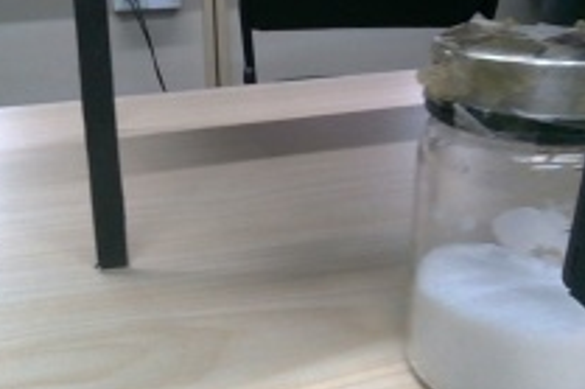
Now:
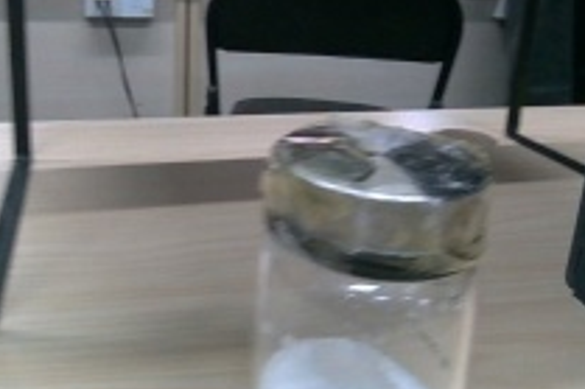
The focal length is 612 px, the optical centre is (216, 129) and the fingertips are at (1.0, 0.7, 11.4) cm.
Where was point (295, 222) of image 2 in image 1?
[472, 102]
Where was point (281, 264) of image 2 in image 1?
[449, 151]
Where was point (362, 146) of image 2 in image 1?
[519, 37]
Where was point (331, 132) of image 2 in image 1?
[483, 33]
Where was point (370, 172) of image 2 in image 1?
[543, 49]
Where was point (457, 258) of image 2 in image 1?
out of view
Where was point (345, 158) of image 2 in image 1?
[512, 43]
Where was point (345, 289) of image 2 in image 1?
[528, 161]
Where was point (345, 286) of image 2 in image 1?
[528, 159]
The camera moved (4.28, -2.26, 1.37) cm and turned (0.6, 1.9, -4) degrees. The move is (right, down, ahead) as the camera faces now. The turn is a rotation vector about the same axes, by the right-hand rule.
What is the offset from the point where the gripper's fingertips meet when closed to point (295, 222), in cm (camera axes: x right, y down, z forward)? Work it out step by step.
Same point in image 1: (472, 102)
Lens distortion: small
With the camera's turn undone = (472, 102) rotated by (-0.6, -1.9, 4) degrees = (449, 126)
Parallax in x = 449 − 295 = 154 px
Pixels from centre = 449 − 216 = 233 px
Depth = (focal length × move right − pixels from centre × move ahead) / parallax = (612 × 4.28 − 233 × 1.37) / 154 = (2619.36 − 319.21) / 154 = 2300.15 / 154 = 14.9 cm
Right of the camera = (x − centre x) × depth / focal length = (295 − 216) × 14.9 / 612 = 1.9 cm
Down from the camera = (y − centre y) × depth / focal length = (222 − 129) × 14.9 / 612 = 2.3 cm
Offset = (right, down, depth) − fingertips = (1.9, 2.3, 14.9) − (1.0, 0.7, 11.4) = (0.9, 1.6, 3.5) cm
Between the fingers? no
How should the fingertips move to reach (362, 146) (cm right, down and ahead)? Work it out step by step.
Same point in image 1: (519, 37)
Lens distortion: small
With the camera's turn undone = (519, 37) rotated by (-0.6, -1.9, 4) degrees = (499, 65)
Parallax in x = 499 − 362 = 137 px
Pixels from centre = 499 − 216 = 283 px
Depth = (focal length × move right − pixels from centre × move ahead) / parallax = (612 × 4.28 − 283 × 1.37) / 137 = (2619.36 − 387.71) / 137 = 2231.65 / 137 = 16.3 cm
Right of the camera = (x − centre x) × depth / focal length = (362 − 216) × 16.3 / 612 = 3.9 cm
Down from the camera = (y − centre y) × depth / focal length = (146 − 129) × 16.3 / 612 = 0.5 cm
Offset = (right, down, depth) − fingertips = (3.9, 0.5, 16.3) − (1.0, 0.7, 11.4) = (2.9, -0.2, 4.9) cm
Between the fingers? no
